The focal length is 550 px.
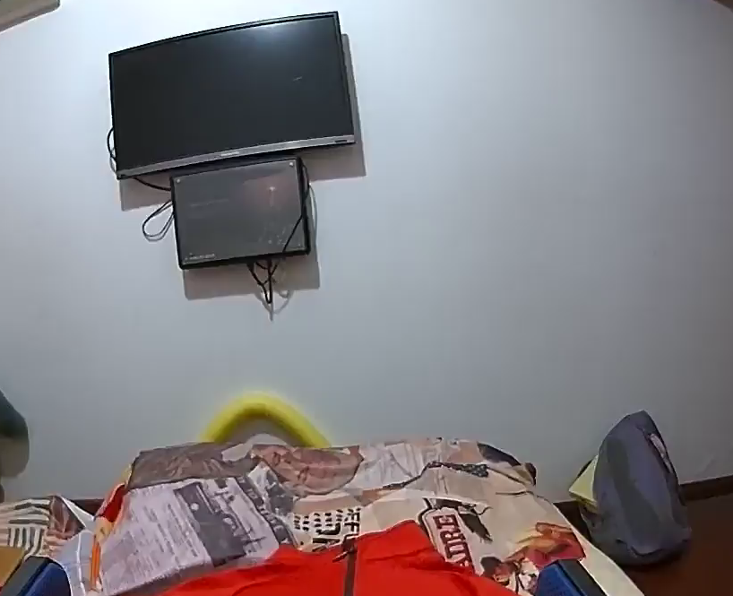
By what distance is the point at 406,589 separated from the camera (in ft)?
1.847

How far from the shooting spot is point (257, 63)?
151.7 cm

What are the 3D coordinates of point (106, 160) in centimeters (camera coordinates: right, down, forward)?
(-80.2, -46.9, 159.1)

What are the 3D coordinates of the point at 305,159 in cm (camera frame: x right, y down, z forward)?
(-17.3, -41.6, 161.4)

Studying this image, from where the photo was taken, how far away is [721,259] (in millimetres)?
1691

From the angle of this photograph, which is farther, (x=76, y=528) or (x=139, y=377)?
(x=139, y=377)

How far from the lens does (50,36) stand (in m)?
1.553

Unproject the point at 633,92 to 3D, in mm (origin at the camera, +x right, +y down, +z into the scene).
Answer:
(914, -734, 1646)

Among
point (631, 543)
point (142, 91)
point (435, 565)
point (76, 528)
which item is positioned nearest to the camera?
point (435, 565)

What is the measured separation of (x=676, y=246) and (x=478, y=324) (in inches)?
30.50

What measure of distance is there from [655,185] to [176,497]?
5.602ft

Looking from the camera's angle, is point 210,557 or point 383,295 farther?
point 383,295

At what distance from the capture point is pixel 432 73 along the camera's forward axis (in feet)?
5.304

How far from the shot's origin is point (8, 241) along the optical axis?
158.9cm

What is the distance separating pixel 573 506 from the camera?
1692 mm

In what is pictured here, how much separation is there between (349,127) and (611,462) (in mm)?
1259

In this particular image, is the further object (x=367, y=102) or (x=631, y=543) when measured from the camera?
(x=367, y=102)

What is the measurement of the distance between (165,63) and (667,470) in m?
1.960

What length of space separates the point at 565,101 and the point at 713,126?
615 mm

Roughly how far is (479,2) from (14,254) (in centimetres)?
174.0

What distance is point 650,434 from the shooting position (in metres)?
1.540

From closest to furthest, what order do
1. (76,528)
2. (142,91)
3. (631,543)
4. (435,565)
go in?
(435,565), (76,528), (631,543), (142,91)

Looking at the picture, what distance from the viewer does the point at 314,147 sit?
1576mm
